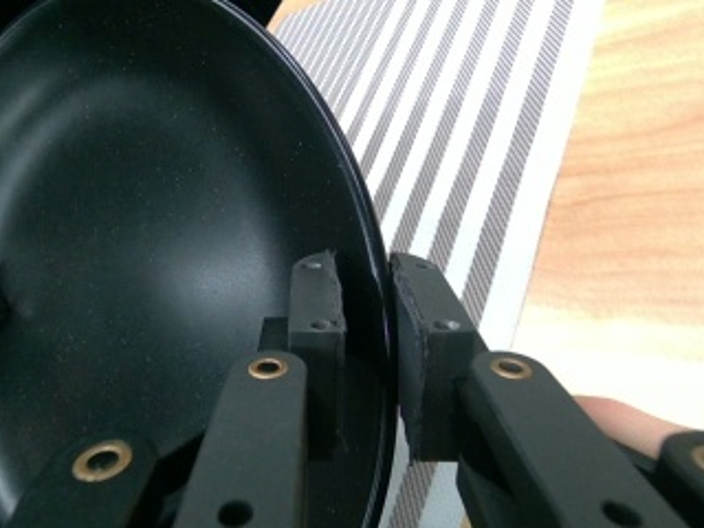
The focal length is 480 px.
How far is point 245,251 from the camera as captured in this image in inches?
5.41

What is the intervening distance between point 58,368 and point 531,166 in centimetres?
21.4

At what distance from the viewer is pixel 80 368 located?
0.167 meters

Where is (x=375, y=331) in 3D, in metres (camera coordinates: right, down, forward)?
(0.004, 0.013, 0.095)

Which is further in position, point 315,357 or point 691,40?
point 691,40

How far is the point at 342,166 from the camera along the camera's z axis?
0.316 feet

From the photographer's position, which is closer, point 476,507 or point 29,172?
point 476,507

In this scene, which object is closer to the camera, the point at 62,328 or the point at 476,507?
the point at 476,507

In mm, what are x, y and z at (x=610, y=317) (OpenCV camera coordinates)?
(89, 19, 171)

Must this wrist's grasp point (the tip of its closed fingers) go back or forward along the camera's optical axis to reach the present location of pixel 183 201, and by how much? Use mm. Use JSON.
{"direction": "forward", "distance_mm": 40}

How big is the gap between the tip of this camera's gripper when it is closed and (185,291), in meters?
0.069

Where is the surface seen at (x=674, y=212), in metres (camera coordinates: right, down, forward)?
(0.115, -0.019, 0.178)

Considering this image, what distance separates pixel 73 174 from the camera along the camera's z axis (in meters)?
0.170

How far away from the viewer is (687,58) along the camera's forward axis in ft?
0.678

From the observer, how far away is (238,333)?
0.138 m

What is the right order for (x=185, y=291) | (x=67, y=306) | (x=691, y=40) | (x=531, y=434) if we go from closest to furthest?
(x=531, y=434) < (x=185, y=291) < (x=67, y=306) < (x=691, y=40)

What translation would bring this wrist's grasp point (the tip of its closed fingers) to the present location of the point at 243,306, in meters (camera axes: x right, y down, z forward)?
(-0.033, 0.006, 0.025)

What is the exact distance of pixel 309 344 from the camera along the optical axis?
7.2 centimetres

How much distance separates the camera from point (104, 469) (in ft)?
0.171

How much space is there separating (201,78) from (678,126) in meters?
0.180

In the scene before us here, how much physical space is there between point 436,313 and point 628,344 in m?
0.117

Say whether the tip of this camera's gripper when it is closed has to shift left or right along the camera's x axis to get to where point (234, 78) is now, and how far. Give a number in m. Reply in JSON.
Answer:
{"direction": "left", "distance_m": 0.032}

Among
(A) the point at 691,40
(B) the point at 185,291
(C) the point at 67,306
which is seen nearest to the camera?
(B) the point at 185,291

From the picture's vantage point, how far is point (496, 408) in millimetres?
63

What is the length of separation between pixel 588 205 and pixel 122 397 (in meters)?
0.191

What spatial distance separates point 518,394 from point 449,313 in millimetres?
17

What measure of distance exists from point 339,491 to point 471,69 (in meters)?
0.249
